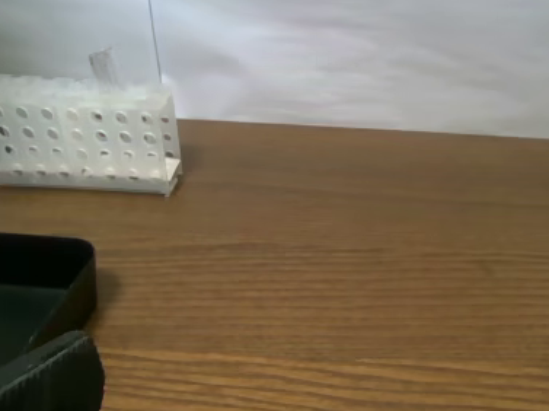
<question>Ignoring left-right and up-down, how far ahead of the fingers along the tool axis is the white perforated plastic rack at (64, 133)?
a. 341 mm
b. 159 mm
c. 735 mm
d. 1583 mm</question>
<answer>a</answer>
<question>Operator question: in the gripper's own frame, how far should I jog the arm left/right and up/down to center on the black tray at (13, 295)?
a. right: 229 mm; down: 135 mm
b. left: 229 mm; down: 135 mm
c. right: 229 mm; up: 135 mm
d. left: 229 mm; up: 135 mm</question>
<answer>b</answer>
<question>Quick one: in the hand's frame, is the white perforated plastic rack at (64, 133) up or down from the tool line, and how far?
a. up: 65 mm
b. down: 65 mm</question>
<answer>b</answer>
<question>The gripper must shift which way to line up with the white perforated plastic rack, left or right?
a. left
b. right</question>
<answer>a</answer>
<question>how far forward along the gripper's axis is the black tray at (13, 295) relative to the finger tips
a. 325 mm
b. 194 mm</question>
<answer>b</answer>
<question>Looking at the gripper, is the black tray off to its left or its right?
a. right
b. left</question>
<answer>b</answer>
